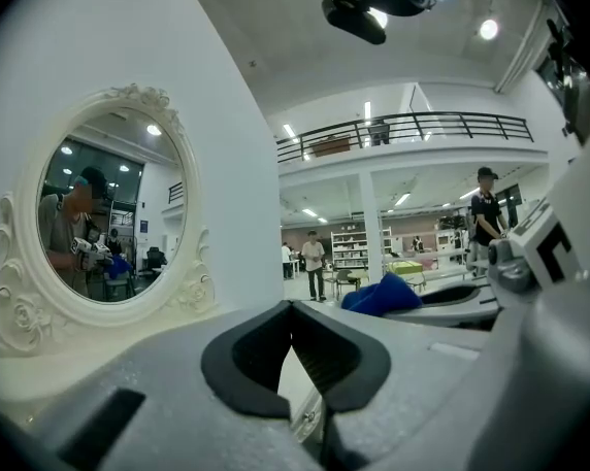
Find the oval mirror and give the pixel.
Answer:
[104, 212]

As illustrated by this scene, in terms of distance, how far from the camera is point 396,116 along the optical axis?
100.43 inches

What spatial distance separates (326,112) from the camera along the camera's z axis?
3787 mm

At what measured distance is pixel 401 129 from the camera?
255.4 centimetres

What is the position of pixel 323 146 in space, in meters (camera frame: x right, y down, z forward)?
(0.653, -1.997, 3.158)

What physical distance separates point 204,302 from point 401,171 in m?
3.581

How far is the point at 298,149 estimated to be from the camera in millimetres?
3358

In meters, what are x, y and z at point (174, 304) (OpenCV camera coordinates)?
(-0.383, 0.230, 0.405)

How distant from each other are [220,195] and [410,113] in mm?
4242

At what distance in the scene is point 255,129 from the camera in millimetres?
947

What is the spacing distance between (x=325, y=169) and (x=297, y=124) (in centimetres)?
253.7

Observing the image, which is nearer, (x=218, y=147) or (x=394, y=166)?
(x=218, y=147)

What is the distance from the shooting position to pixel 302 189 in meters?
3.589

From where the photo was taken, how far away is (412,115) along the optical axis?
2408 millimetres

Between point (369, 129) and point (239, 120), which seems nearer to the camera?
point (239, 120)

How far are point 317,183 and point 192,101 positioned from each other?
301.0 cm

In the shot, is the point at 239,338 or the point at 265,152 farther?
the point at 265,152

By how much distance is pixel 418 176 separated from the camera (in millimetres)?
2774
